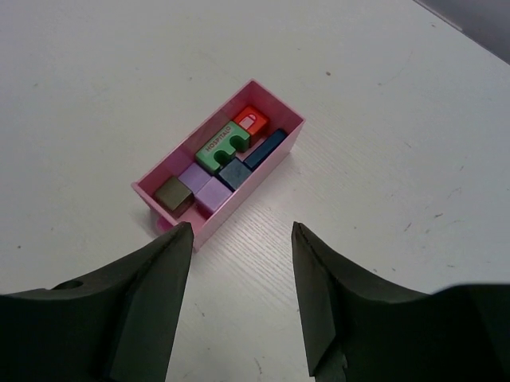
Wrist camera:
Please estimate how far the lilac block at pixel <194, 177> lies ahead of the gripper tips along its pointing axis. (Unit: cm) 15.0 cm
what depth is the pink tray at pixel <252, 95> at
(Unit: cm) 34.4 cm
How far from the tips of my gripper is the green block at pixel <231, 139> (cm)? 21.5 cm
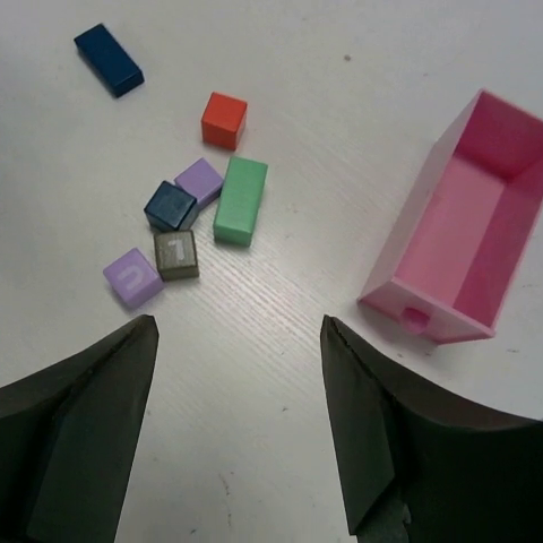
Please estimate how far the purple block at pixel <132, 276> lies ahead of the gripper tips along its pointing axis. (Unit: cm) 11.5 cm
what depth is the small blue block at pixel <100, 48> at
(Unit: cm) 36.9 cm
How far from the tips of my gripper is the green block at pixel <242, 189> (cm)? 20.0 cm
